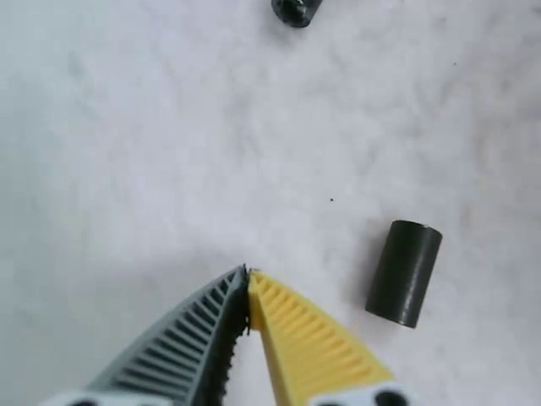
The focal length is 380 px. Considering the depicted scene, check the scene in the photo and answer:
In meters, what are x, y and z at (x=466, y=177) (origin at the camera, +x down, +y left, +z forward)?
(-0.010, -0.075, 0.147)

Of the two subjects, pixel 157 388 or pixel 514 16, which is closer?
pixel 157 388

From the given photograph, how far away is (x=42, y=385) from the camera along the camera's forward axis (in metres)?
0.134

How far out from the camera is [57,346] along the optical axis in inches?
5.40

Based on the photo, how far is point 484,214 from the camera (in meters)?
0.145

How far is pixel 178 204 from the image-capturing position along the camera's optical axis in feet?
0.482

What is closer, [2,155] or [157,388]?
[157,388]

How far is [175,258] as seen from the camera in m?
0.143

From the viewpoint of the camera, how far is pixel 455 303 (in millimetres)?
138

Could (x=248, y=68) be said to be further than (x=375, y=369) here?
Yes

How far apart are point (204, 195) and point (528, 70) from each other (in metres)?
0.141

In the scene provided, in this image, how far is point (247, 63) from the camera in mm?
158

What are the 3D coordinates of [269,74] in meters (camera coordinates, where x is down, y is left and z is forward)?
(-0.053, 0.001, 0.157)

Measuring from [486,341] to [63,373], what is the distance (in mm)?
150

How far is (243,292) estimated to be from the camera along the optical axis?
0.386 ft

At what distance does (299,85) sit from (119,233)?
92mm

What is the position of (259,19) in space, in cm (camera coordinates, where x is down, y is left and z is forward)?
(-7.8, 0.5, 16.2)

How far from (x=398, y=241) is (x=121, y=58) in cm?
13.2

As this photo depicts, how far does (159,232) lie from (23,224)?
52 mm

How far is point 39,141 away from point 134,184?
0.142 feet

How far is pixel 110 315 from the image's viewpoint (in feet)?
0.457
